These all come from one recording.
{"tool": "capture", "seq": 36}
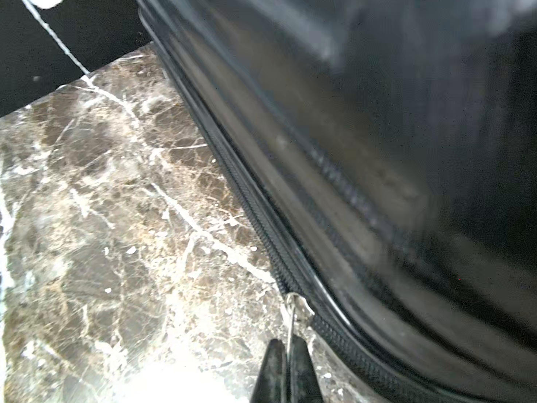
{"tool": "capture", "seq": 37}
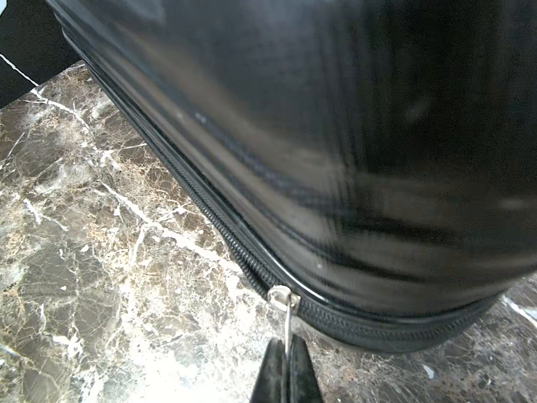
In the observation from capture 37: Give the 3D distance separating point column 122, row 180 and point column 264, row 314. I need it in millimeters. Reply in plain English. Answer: Taking depth into account, point column 122, row 180 and point column 264, row 314 are 219 mm apart.
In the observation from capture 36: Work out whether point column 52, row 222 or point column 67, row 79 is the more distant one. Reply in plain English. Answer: Of point column 52, row 222 and point column 67, row 79, the one farther from the camera is point column 67, row 79.
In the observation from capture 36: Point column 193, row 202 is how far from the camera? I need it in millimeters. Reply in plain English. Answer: The z-distance from the camera to point column 193, row 202 is 263 mm.
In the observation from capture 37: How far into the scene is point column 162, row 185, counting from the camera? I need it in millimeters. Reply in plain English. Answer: From the lens, point column 162, row 185 is about 281 mm away.
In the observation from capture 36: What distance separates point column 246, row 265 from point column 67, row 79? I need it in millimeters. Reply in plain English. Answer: A straight line from point column 246, row 265 to point column 67, row 79 would be 459 mm long.
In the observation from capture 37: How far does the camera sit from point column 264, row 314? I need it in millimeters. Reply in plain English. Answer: In camera coordinates, point column 264, row 314 has a depth of 197 mm.
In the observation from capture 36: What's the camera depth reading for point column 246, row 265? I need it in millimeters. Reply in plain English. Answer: The camera depth at point column 246, row 265 is 221 mm.
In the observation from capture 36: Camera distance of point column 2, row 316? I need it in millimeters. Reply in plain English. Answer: As far as I can tell, point column 2, row 316 is 226 mm from the camera.
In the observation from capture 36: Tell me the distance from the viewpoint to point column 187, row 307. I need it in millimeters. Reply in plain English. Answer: The photo places point column 187, row 307 at a depth of 209 mm.
